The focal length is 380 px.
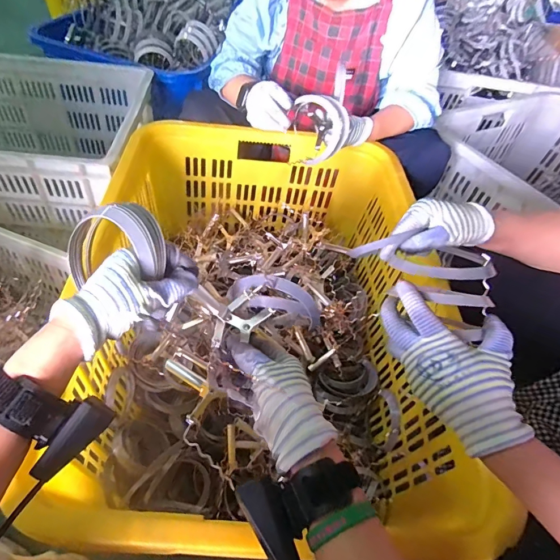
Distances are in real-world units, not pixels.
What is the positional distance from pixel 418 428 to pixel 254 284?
40.8 cm

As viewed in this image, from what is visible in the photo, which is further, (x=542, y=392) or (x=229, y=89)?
(x=229, y=89)

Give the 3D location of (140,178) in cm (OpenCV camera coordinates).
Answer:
(-29.8, -21.3, 78.3)

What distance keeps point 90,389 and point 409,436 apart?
1.761 ft

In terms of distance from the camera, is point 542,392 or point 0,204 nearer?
point 542,392

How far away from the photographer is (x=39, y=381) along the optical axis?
0.269 meters

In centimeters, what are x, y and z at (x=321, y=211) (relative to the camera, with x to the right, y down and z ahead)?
(10.6, -18.5, 106.6)

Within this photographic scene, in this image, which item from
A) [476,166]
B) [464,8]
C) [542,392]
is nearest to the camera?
[542,392]

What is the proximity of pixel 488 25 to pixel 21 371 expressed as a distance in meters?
1.939

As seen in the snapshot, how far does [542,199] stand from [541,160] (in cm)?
67.7

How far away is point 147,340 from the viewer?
778 millimetres

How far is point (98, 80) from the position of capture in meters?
1.069

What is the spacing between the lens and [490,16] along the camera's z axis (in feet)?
5.215

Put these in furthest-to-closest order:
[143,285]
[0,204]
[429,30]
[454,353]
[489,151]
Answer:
[489,151], [429,30], [0,204], [454,353], [143,285]

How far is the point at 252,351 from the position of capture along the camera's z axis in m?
0.385

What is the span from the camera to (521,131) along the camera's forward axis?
1.408 metres

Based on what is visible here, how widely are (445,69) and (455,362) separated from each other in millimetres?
1373

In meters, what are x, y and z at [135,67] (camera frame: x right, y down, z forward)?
(-0.420, -0.609, 1.074)

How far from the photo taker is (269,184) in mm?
1005

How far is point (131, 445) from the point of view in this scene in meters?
0.763

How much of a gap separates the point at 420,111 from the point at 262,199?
16.38 inches

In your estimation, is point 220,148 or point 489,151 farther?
point 489,151

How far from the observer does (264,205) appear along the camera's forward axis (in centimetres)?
104.4
